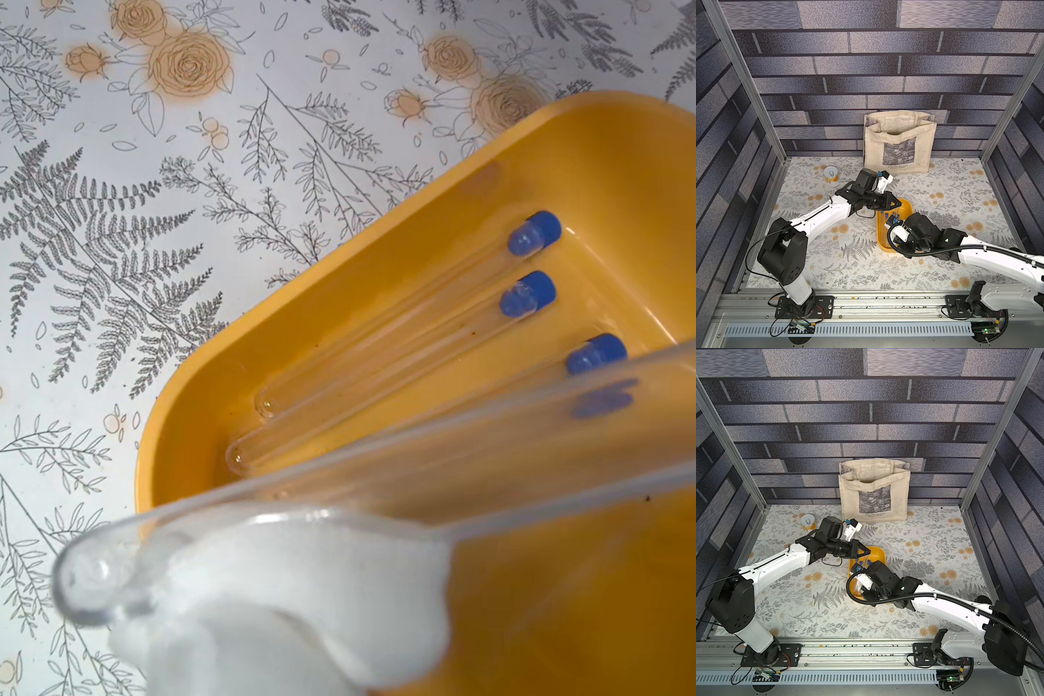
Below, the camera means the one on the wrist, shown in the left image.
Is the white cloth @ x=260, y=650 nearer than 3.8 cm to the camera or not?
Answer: no
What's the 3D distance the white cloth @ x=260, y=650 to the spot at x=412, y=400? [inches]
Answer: Just about 7 in.
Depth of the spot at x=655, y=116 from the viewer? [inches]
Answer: Roughly 8 in.
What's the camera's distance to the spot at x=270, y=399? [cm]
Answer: The camera is 21 cm from the spot at x=270, y=399.
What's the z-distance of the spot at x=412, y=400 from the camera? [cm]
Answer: About 23 cm from the camera.
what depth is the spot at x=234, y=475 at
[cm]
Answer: It's roughly 20 cm from the lens.
